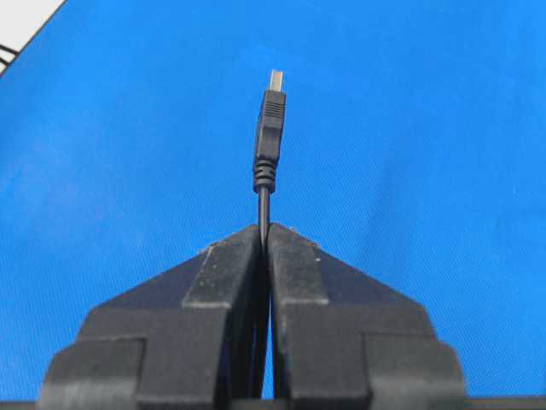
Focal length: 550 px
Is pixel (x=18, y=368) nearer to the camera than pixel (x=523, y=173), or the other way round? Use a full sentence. Between pixel (x=18, y=368) and pixel (x=523, y=173), the nearer to the camera turns out to be pixel (x=18, y=368).
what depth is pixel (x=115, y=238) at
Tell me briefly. The image puts pixel (x=115, y=238) at a depth of 24.8 cm.
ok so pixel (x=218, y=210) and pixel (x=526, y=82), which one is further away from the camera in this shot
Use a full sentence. Given pixel (x=218, y=210) and pixel (x=526, y=82), the farther one from the lens is pixel (x=526, y=82).
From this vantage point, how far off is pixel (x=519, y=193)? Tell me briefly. From the lens, pixel (x=519, y=193) is about 27.7 cm away.
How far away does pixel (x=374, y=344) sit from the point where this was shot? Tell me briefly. The range from the camera to pixel (x=374, y=344) is 8.1 cm.
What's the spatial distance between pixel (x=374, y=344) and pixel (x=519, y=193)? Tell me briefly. The distance separating pixel (x=374, y=344) and pixel (x=519, y=193) is roughly 22.7 cm.
